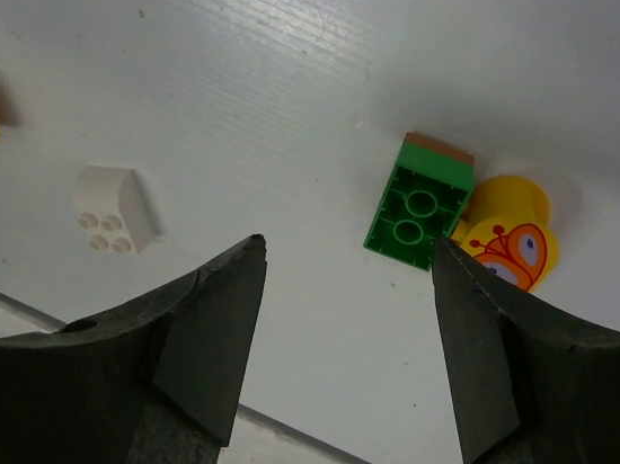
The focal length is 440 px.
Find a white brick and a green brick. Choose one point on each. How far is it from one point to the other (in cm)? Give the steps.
White brick: at (109, 210), depth ≈ 24.5 cm
Green brick: at (422, 204), depth ≈ 18.5 cm
Gap across the image ≈ 16.6 cm
Depth gap = 24.5 − 18.5 = 6.0 cm
Straight-line distance = √(gap across the image² + depth gap²) = √(16.6² + 6.0²) = 17.7 cm
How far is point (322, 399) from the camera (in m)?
0.330
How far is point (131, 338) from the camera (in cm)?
6.7
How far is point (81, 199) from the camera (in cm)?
24.8
